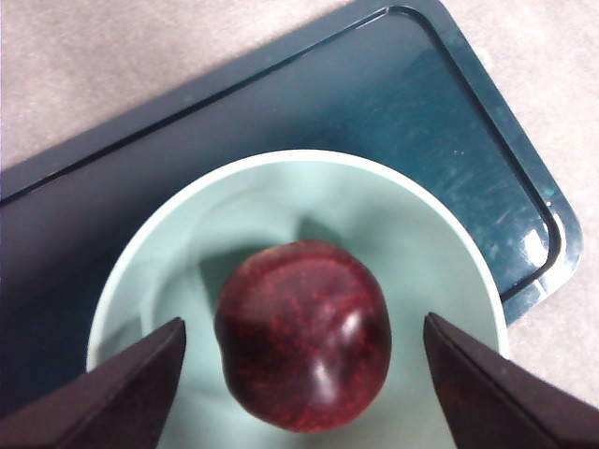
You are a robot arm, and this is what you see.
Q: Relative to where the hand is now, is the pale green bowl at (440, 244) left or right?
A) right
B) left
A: A
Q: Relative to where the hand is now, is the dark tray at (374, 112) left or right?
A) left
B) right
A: B
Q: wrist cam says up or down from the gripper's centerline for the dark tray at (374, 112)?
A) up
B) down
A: A
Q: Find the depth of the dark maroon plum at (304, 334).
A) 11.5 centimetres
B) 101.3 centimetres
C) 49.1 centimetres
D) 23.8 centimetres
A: A
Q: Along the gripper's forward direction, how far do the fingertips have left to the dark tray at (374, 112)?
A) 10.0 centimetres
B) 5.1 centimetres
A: A
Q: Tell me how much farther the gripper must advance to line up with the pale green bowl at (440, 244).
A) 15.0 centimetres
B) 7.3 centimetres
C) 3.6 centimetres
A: C
